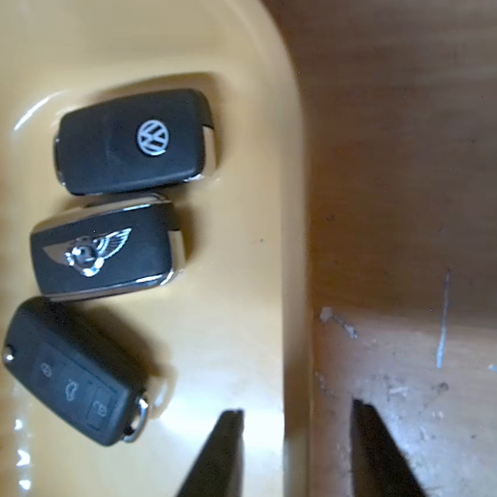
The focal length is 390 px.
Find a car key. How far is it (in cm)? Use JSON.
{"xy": [64, 360], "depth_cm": 14.6}
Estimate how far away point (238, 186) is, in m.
0.147
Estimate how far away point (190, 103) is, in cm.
13.6
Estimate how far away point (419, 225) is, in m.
0.139
